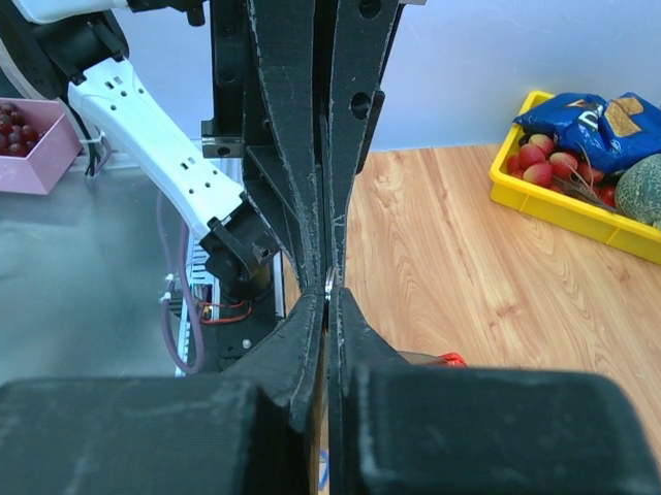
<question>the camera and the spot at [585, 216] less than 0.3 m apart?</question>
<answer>No</answer>
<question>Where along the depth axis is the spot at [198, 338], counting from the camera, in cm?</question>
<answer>About 53.4 cm from the camera.</answer>
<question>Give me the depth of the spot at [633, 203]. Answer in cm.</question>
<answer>Depth: 58.3 cm.</answer>
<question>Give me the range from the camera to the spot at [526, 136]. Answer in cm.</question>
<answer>About 70.4 cm from the camera.</answer>
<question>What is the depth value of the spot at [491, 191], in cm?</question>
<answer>It's about 70.0 cm away.</answer>
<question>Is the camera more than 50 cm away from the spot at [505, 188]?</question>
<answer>Yes</answer>
